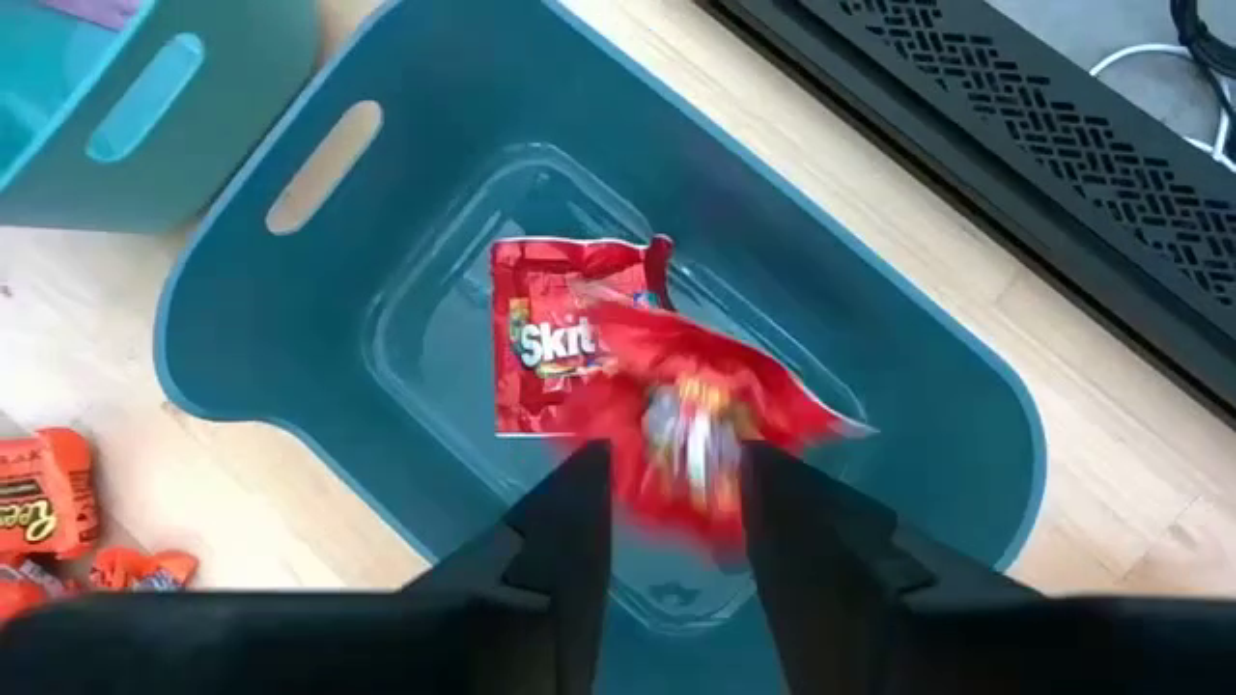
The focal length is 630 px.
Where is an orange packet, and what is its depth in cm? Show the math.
Pixel: (49, 508)
Endpoints: (50, 429), (50, 553)
Apparent size = 553 - 429 = 124 px
Real size ~ 4.7 cm
Depth = focal length * real size / apparent size = 630 * 4.7 / 124 = 23.9 cm
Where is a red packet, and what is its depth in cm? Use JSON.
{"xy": [547, 348], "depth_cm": 21.9}
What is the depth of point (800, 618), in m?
0.080
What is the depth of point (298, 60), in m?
0.225
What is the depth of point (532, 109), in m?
0.204
